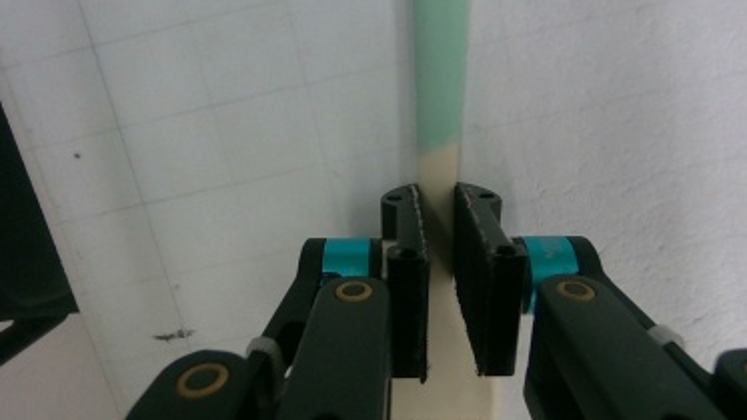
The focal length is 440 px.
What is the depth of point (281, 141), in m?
0.106
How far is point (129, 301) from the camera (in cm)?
11.4
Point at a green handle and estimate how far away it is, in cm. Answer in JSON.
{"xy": [441, 57], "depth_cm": 10.0}
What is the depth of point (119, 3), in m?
0.101
